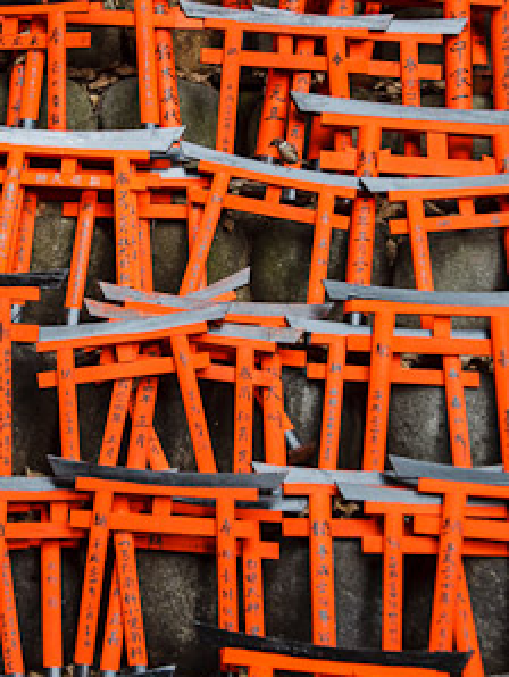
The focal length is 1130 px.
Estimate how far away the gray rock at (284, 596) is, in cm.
432.0
